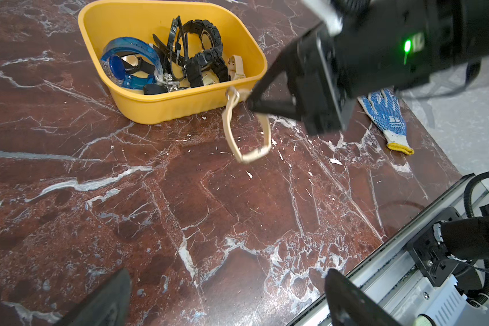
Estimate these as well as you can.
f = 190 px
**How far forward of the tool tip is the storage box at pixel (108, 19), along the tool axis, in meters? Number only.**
0.27

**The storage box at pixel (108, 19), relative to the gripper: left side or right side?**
left

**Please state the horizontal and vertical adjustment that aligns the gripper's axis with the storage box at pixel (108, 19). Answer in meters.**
left: 0.17 and up: 0.14

